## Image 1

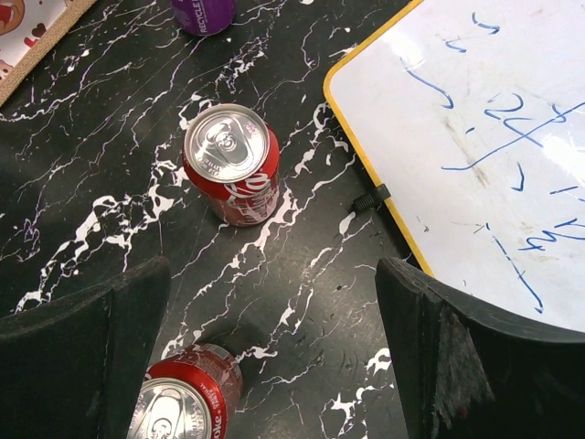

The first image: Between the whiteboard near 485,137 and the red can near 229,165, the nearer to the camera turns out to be the red can.
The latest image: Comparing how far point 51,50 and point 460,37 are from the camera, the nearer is point 460,37.
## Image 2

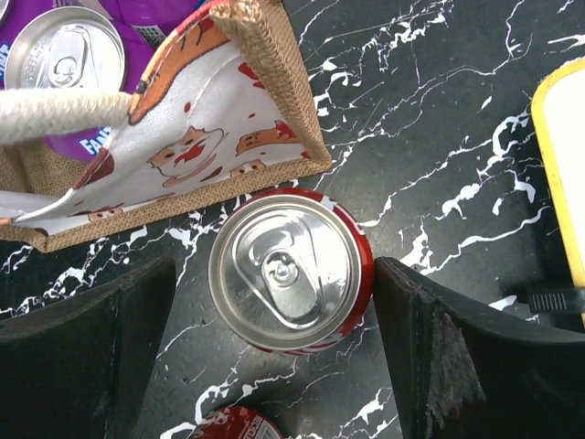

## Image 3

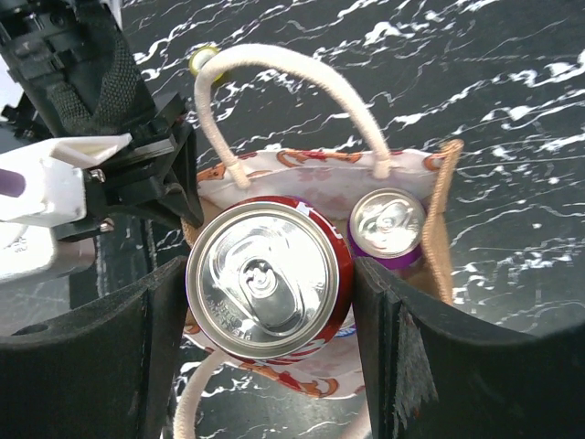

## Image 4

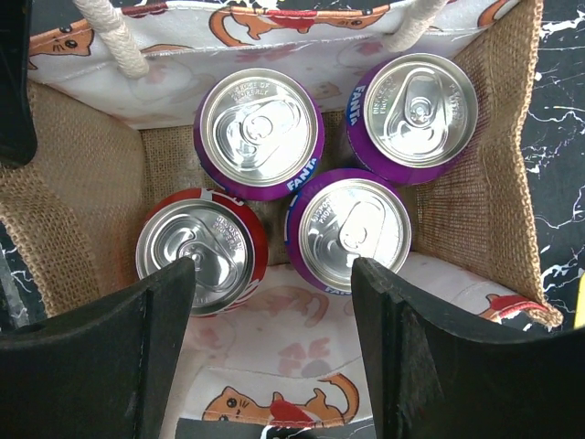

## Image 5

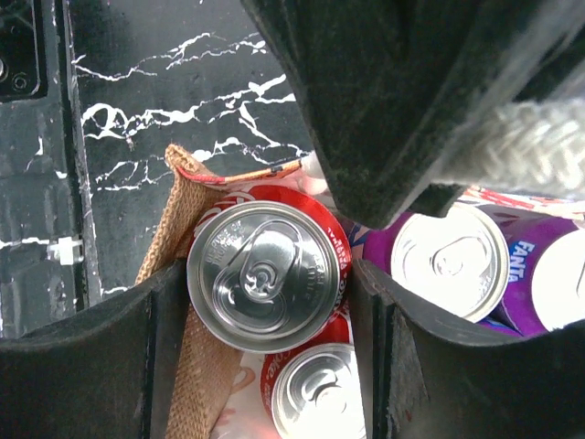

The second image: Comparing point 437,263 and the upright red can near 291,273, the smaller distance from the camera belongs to the upright red can near 291,273.
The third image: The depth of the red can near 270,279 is 12.3 centimeters.
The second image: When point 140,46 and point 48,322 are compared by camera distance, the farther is point 140,46.
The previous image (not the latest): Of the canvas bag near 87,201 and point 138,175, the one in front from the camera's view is the canvas bag near 87,201.
